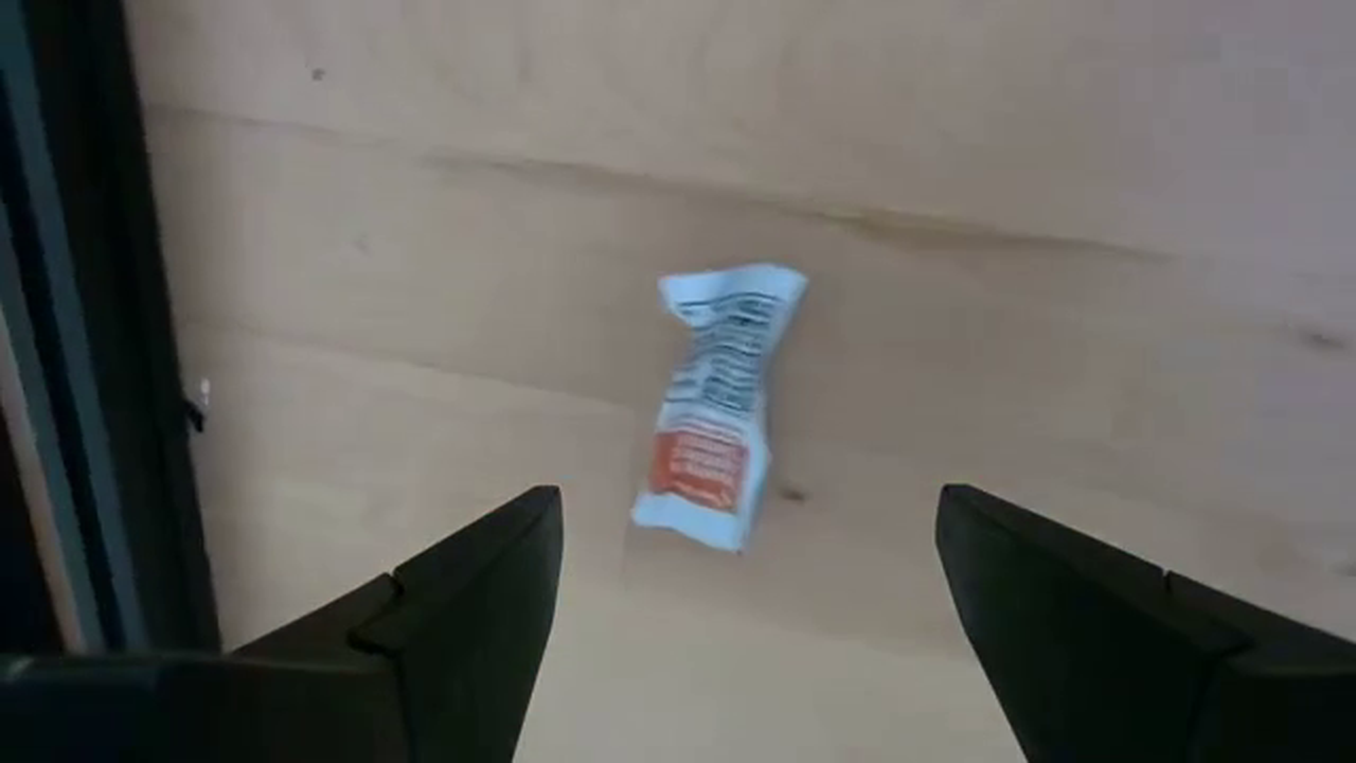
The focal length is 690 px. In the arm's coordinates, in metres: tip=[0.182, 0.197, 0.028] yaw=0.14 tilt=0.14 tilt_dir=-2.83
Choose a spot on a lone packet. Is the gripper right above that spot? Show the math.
Lone packet: at (717, 407)
Spot straight below the gripper: (758, 408)
Offset right in the image ≈ -0.009 m
Offset up in the image ≈ -0.001 m
Image right, in the arm's axes = (cos(yaw), sin(yaw)) = (cos(0.14), sin(0.14)) = (0.990, 0.140)
Image up, in the arm's axes = (-sin(yaw), cos(yaw)) = (-0.140, 0.990)
Move = offset right · image right + offset up · image up = -0.009 · (0.990, 0.140) + (-0.001) · (-0.140, 0.990) = (-0.009, -0.002) m
Goal = tip + move = (0.182, 0.197) + (-0.009, -0.002) = (0.173, 0.195) m
Distance to move = √((-0.009)² + (-0.002)²) = 0.009 m
Lined up (within 0.02 m)? 0.009 < 0.02, so yes
